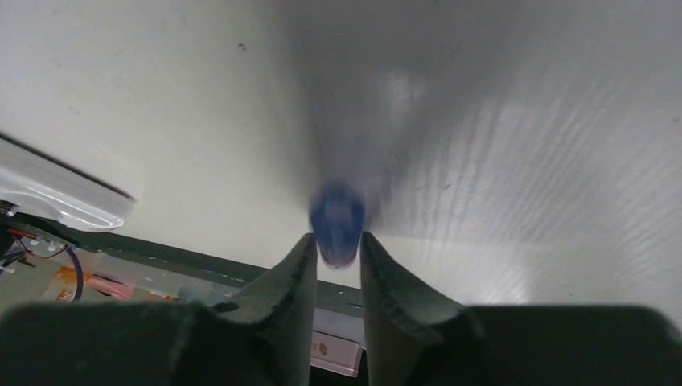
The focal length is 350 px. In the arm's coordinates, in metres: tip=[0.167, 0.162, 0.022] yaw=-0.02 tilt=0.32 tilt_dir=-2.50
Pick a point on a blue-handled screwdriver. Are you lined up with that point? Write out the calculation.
Blue-handled screwdriver: at (338, 219)
Where the gripper would land: (338, 237)
Error right in the picture ≈ -0.001 m
Error up in the picture ≈ 0.011 m
Picture right, in the arm's axes = (cos(yaw), sin(yaw)) = (cos(-0.02), sin(-0.02)) = (1.000, -0.020)
Picture up, in the arm's axes = (-sin(yaw), cos(yaw)) = (0.020, 1.000)
Move = error right × picture right + error up × picture up = -0.001 × (1.000, -0.020) + 0.011 × (0.020, 1.000) = (-0.001, 0.011) m
New position = tip + move = (0.167, 0.162) + (-0.001, 0.011) = (0.166, 0.173) m
Length of the move = √((-0.001)² + 0.011²) = 0.011 m
Lined up (within 0.02 m)? 0.011 < 0.02, so yes
